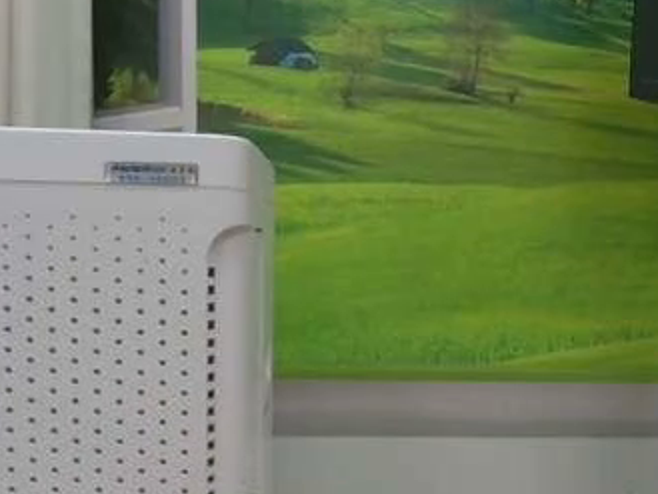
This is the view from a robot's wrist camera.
| pixel (531, 451)/pixel (175, 221) farther from lens | pixel (531, 451) |
| more remote of pixel (597, 219) and pixel (117, 427) | pixel (597, 219) |
| depth reading for pixel (445, 113) (mm) | 1143 |
| depth reading for pixel (453, 227) (mm) | 1144 |
| direct distance pixel (531, 451)–pixel (445, 113) (mm) | 514 |
| pixel (313, 261) depth from viewpoint (mm) | 1151 |
| d(pixel (313, 261), pixel (597, 219)) (mm) | 419 |
